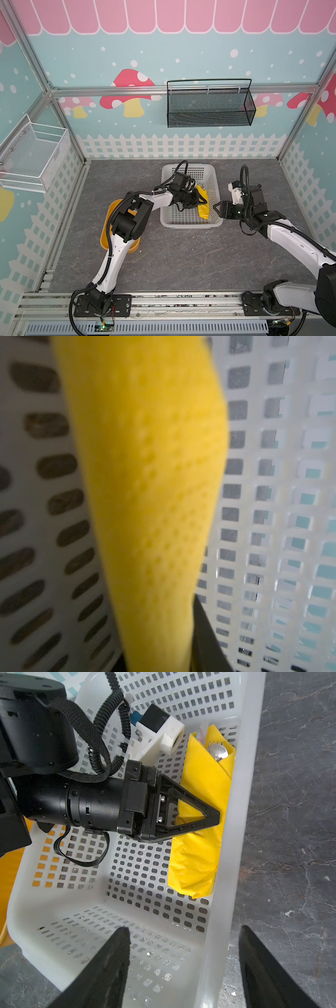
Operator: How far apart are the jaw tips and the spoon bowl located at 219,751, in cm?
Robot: I estimate 21.2 cm.
